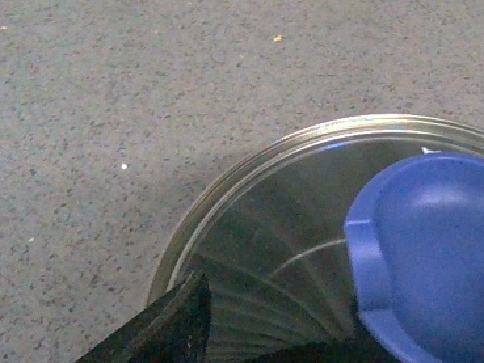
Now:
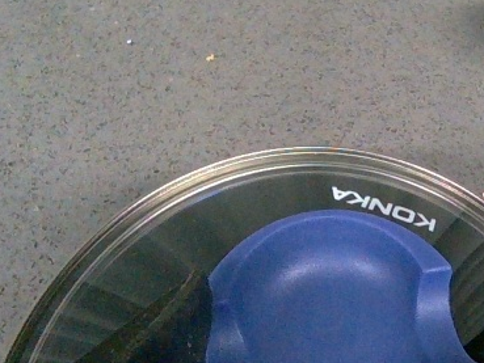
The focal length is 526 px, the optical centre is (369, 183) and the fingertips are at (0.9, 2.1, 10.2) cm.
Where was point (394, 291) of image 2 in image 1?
out of view
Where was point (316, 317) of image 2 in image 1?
[440, 238]
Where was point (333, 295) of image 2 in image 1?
[452, 221]
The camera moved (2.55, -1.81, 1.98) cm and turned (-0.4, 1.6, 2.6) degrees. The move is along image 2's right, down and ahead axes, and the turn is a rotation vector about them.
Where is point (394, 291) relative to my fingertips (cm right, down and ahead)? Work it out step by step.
Match in image 1: out of view, so can't triangulate
Estimated depth ≈ 11.5 cm
Right of the camera = (x - centre x) · depth / focal length = (394 - 369) · 11.5 / 526 = 0.5 cm
Down from the camera = (y - centre y) · depth / focal length = (291 - 183) · 11.5 / 526 = 2.4 cm
From the fingertips = (right, down, depth) - fingertips = (0.5, 2.4, 11.5) - (0.9, 2.1, 10.2) = (-0.4, 0.3, 1.3) cm
Is that point where the fingertips would close? maybe
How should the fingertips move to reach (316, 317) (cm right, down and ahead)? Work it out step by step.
Match in image 1: (440, 238)
Lens distortion: small
With the camera's turn undone = (440, 238) rotated by (0.4, -1.6, -2.6) degrees = (427, 231)
Parallax in x = 427 - 316 = 111 px
Pixels from centre = 427 - 369 = 58 px
Depth = (focal length · move right - pixels from centre · move ahead) / parallax = (526 · 2.55 - 58 · 1.98) / 111 = (1341.3 - 114.84) / 111 = 1226.46 / 111 = 11.0 cm
Right of the camera = (x - centre x) · depth / focal length = (316 - 369) · 11.0 / 526 = -1.1 cm
Down from the camera = (y - centre y) · depth / focal length = (317 - 183) · 11.0 / 526 = 2.8 cm
From the fingertips = (right, down, depth) - fingertips = (-1.1, 2.8, 11.0) - (0.9, 2.1, 10.2) = (-2.0, 0.7, 0.8) cm
Is that point where the fingertips would close? maybe
